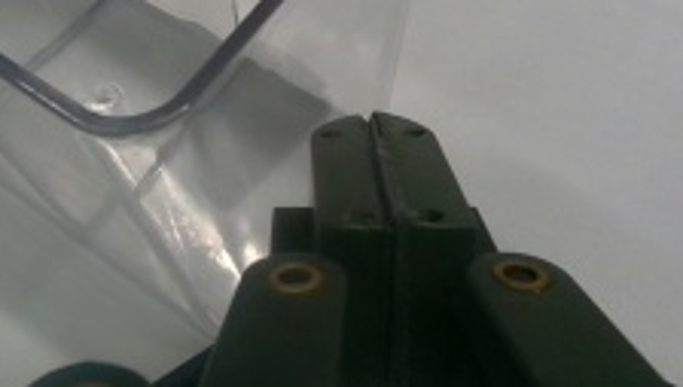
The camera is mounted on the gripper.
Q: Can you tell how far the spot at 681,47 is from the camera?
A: From the viewpoint of this photo, the spot at 681,47 is 17.1 cm away.
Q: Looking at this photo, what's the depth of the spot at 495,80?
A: From the lens, the spot at 495,80 is about 16.5 cm away.
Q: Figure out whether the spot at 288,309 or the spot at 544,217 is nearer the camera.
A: Of the spot at 544,217 and the spot at 288,309, the shallower in depth is the spot at 288,309.
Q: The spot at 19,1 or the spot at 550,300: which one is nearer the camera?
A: When the spot at 19,1 and the spot at 550,300 are compared by distance to the camera, the closer is the spot at 550,300.
